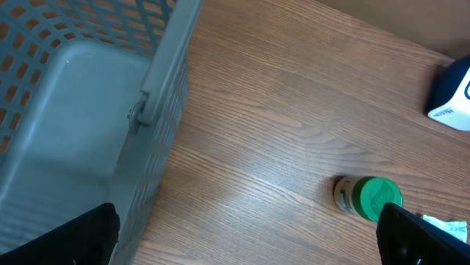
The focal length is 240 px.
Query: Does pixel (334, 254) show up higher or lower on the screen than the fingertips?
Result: lower
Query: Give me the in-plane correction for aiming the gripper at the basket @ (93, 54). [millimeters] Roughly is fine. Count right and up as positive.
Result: [-255, 13]
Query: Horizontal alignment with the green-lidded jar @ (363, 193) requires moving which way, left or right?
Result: right
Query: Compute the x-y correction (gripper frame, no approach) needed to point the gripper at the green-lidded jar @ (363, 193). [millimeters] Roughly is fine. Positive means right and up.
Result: [156, -122]
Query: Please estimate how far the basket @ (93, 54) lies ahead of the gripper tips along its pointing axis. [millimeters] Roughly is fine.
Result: 370
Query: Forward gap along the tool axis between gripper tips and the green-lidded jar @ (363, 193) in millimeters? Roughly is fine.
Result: 157
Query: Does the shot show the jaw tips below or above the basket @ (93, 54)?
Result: below
